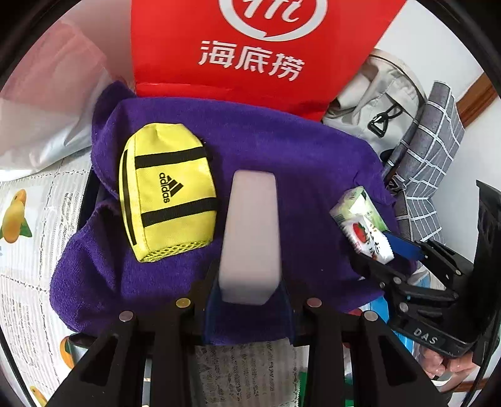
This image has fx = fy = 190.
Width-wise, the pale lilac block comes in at 30 mm.
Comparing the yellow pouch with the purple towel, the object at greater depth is the purple towel.
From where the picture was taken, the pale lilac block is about 103 mm away.
